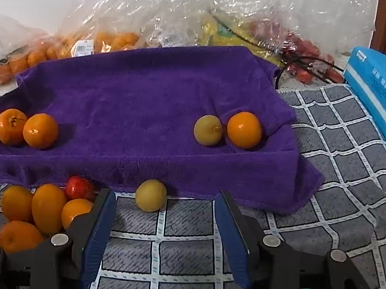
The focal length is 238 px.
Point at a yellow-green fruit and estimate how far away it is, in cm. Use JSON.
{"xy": [207, 129], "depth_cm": 21.0}
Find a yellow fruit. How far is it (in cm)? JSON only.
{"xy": [150, 195], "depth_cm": 17.3}
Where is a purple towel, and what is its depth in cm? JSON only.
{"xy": [141, 112], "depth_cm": 27.0}
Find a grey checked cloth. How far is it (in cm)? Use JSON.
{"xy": [352, 181], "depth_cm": 17.1}
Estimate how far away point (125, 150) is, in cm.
22.8
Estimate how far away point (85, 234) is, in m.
0.08
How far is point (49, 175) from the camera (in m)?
0.19
